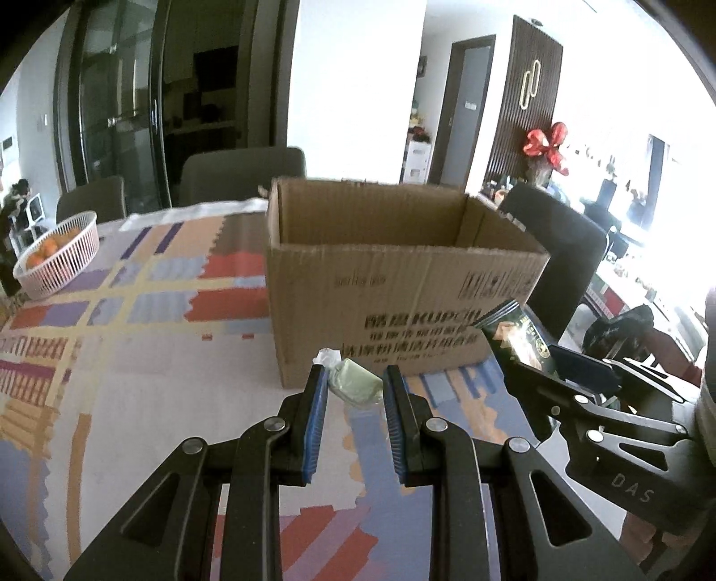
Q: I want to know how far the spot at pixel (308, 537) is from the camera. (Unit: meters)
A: The spot at pixel (308, 537) sits about 0.146 m away.
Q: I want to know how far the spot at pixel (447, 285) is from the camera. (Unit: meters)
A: The spot at pixel (447, 285) sits about 0.187 m away.
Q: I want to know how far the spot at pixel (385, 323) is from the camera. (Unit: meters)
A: The spot at pixel (385, 323) sits about 0.202 m away.
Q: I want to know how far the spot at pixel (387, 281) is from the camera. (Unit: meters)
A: The spot at pixel (387, 281) sits about 0.175 m away.
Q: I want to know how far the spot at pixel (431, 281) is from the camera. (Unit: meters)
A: The spot at pixel (431, 281) sits about 0.182 m away.
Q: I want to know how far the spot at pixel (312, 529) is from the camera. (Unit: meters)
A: The spot at pixel (312, 529) sits about 0.152 m away.
